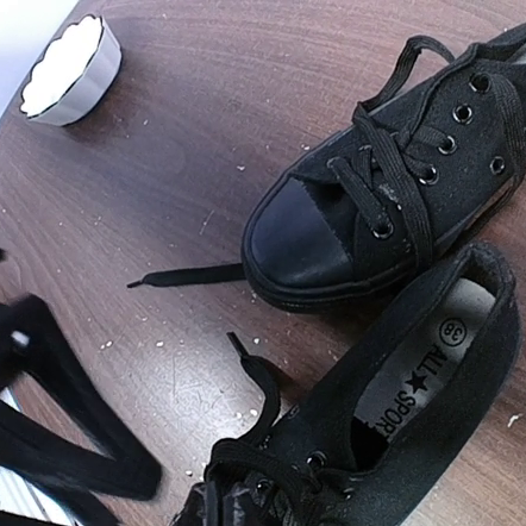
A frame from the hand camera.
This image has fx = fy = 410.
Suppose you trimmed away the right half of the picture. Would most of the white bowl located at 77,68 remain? Yes.
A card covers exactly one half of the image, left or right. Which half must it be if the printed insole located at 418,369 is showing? Left.
